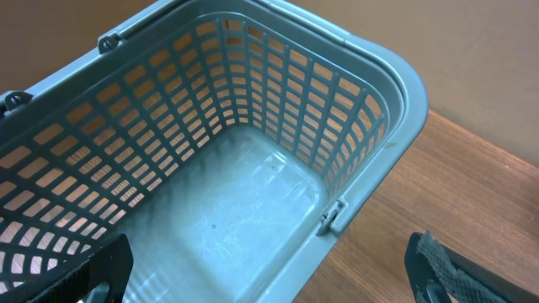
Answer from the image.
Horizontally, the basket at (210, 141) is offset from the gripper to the left.
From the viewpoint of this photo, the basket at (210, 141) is 498 mm away.
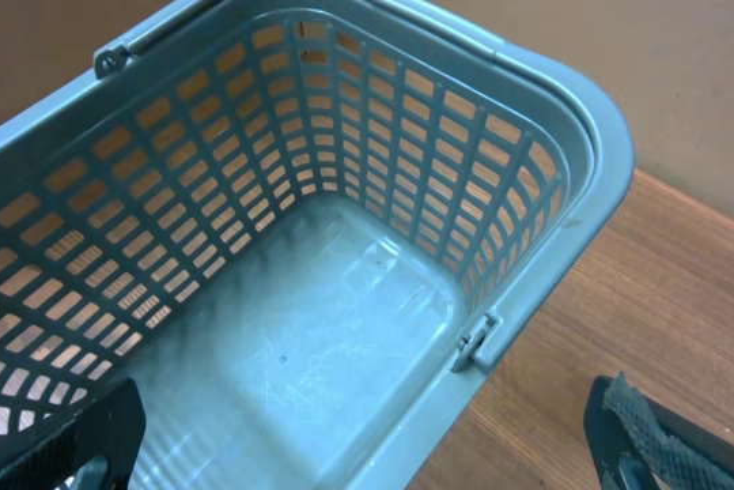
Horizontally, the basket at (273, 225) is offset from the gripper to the left.
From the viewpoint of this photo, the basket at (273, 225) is 496 mm away.
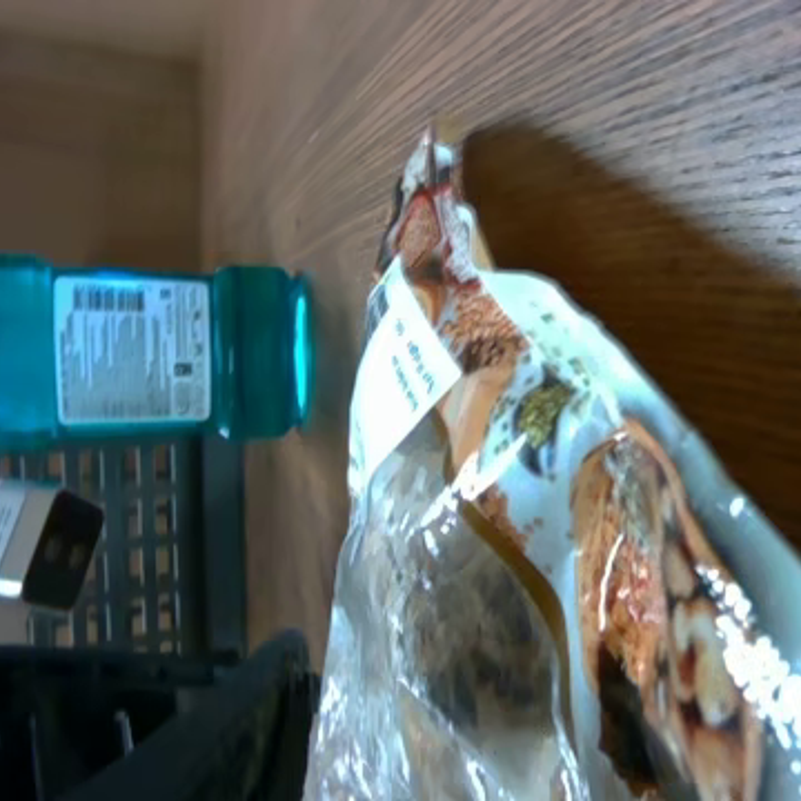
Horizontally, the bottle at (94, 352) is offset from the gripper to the left.
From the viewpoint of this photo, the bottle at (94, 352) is 272 mm away.
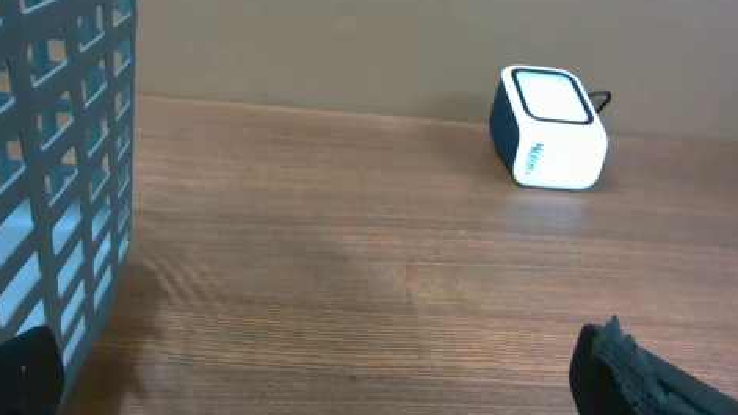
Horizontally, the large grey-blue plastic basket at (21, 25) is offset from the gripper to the left.
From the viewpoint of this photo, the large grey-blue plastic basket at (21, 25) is 143 mm away.
